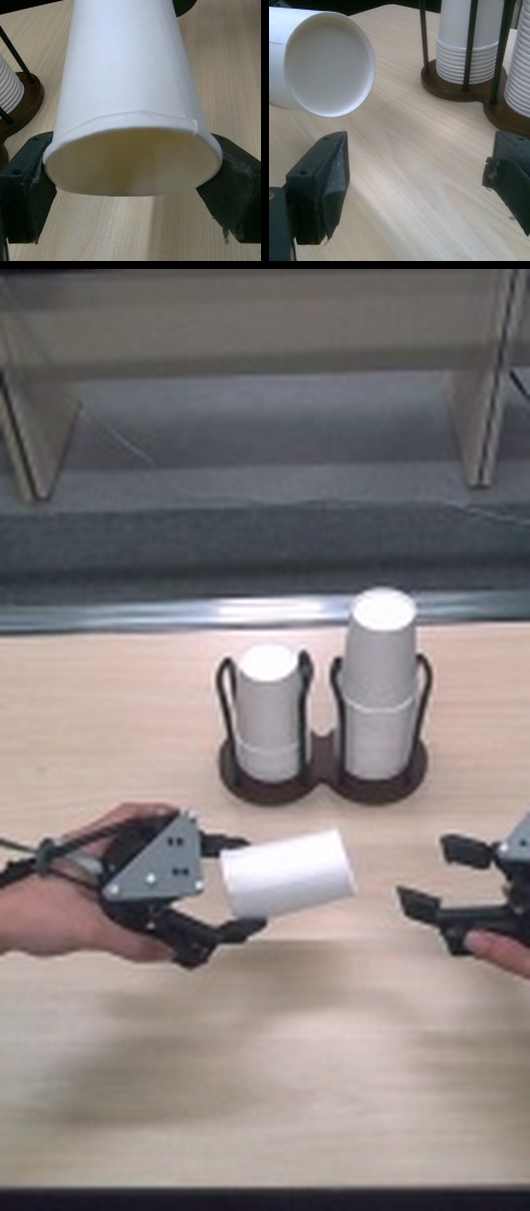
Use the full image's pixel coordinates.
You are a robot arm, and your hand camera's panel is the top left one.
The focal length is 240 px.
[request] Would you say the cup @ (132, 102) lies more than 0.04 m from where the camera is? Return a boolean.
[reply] true
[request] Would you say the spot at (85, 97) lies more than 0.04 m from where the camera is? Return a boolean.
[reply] true
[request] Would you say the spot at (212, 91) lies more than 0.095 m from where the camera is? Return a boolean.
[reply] true
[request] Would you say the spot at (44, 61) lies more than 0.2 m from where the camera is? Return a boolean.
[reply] true
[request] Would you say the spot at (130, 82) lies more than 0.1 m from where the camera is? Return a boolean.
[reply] false
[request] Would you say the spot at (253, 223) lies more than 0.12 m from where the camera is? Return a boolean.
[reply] false
